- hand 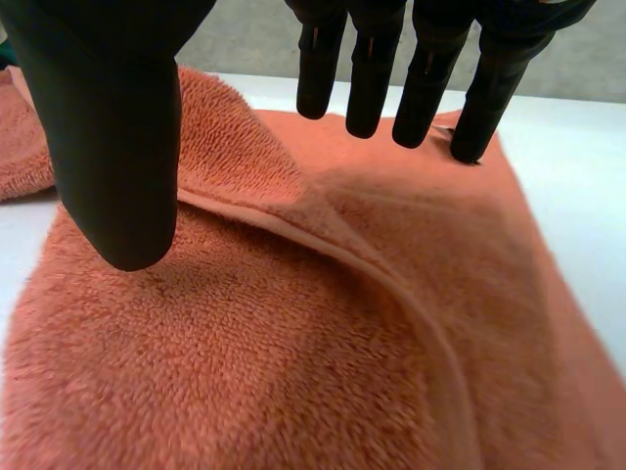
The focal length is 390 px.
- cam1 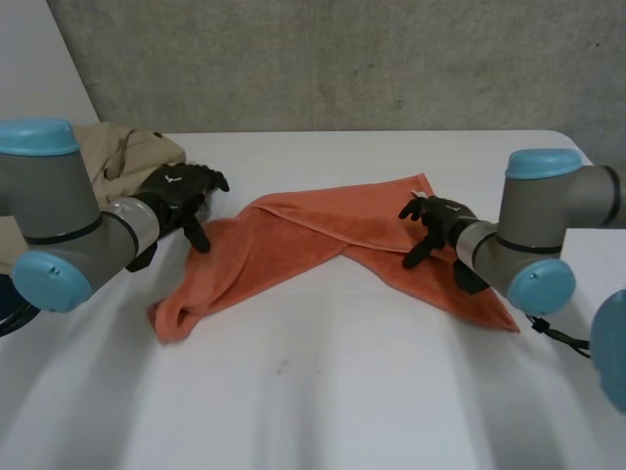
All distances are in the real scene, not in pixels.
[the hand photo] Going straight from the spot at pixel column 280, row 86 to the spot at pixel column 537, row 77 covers 33.6cm.
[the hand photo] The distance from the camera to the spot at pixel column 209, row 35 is 62.7cm.
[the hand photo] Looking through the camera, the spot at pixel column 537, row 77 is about 47.2cm away.
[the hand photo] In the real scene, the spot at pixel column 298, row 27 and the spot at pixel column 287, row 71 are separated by 6.4cm, point to point.
